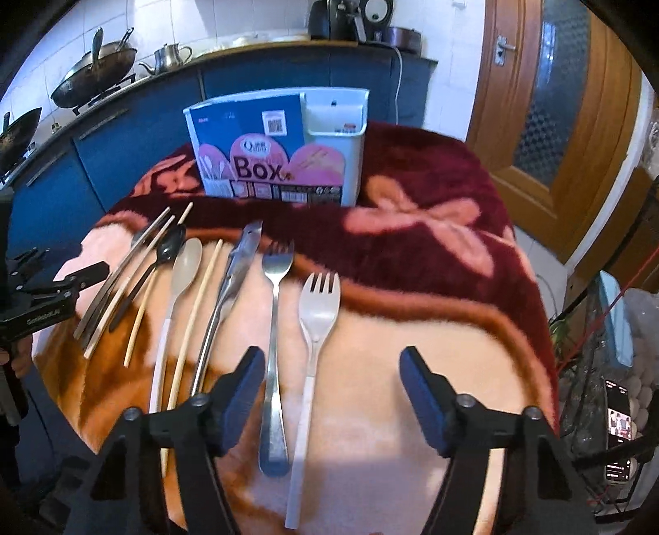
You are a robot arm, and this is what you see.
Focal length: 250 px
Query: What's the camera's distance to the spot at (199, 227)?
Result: 0.226m
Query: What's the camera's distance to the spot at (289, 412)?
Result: 0.127m
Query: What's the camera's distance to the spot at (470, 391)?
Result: 0.129m
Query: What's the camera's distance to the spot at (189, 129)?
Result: 0.206m
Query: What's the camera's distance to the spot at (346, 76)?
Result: 0.724m
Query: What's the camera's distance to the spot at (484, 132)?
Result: 0.987m
